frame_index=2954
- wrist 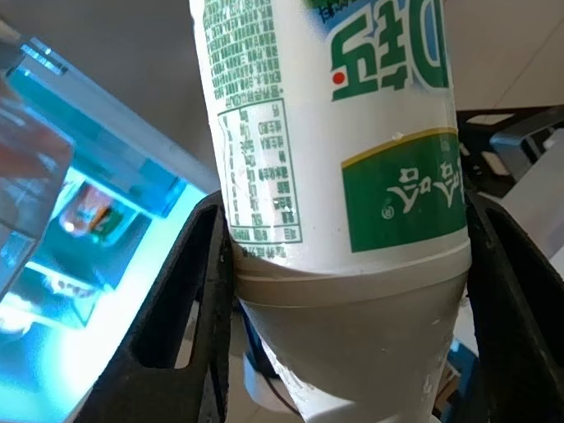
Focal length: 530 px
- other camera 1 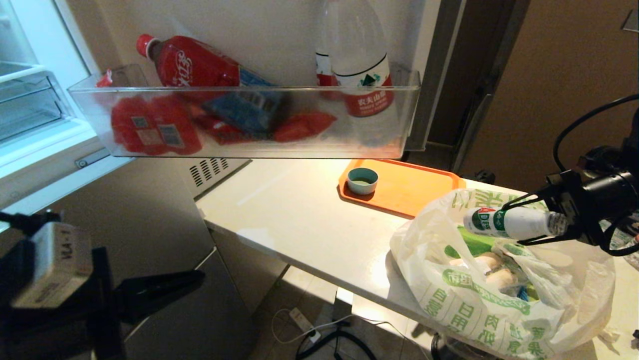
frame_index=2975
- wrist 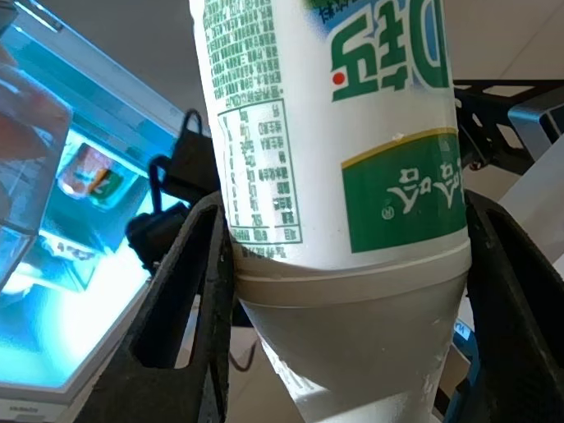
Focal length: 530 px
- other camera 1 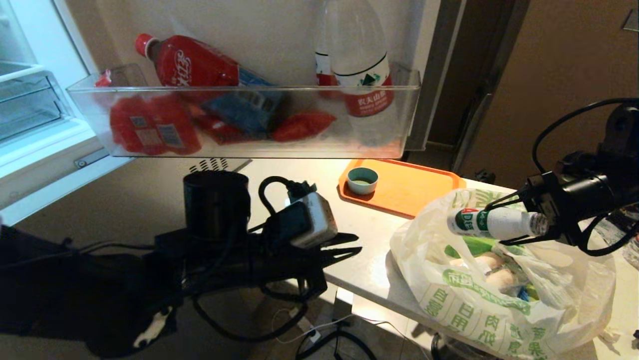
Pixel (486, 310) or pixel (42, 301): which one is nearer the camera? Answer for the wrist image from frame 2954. pixel (486, 310)
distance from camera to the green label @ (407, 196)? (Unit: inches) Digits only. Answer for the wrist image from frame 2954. 4.0
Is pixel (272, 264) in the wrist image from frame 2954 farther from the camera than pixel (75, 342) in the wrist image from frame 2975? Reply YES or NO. NO
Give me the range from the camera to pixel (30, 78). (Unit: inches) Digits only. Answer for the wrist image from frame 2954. 28.3
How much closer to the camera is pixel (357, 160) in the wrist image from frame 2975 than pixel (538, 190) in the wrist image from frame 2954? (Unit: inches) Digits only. 16.5
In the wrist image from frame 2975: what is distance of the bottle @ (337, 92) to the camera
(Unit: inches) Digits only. 3.3
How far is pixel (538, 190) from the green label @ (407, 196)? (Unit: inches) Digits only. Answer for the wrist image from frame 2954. 18.2
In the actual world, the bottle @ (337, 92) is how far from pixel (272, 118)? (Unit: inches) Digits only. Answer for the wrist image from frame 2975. 0.5
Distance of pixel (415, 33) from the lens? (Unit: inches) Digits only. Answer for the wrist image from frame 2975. 3.4
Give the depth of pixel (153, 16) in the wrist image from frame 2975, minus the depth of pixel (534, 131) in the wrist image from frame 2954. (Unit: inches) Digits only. 6.1
